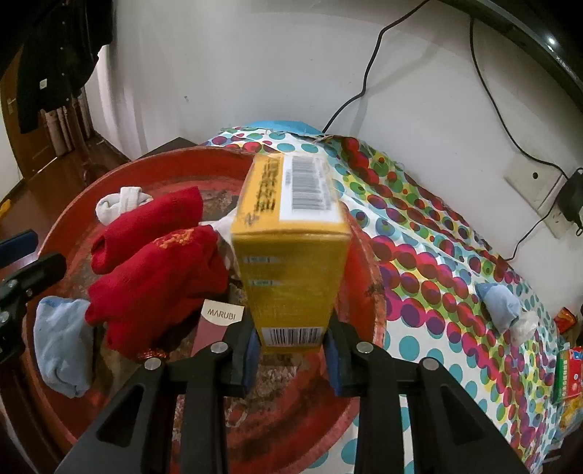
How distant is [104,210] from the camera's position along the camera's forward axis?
0.163 meters

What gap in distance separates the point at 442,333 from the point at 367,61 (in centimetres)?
36.9

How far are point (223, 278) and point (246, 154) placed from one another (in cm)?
16.0

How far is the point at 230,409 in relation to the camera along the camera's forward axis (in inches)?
4.78

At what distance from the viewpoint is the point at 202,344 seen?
122 mm

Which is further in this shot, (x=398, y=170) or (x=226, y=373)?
(x=398, y=170)

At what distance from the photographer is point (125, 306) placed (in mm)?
95

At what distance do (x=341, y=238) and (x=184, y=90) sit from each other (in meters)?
0.681

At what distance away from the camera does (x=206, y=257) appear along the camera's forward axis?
5.22 inches

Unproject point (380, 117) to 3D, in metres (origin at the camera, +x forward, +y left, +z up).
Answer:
(0.286, -0.139, 0.202)

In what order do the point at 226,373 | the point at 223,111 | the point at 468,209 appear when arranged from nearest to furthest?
1. the point at 226,373
2. the point at 468,209
3. the point at 223,111

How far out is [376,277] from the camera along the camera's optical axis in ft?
0.528

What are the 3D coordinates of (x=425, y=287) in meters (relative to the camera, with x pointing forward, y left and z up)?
(0.211, -0.147, -0.043)

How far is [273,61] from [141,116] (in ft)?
2.497

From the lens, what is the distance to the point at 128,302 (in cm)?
9.7

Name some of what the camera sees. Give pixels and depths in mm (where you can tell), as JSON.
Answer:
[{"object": "black plug adapter", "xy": [572, 198]}, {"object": "white wall socket", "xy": [536, 186]}, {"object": "colourful polka-dot cloth", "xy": [437, 263], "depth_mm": 231}]

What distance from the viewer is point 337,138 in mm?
295

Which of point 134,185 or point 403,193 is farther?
point 403,193
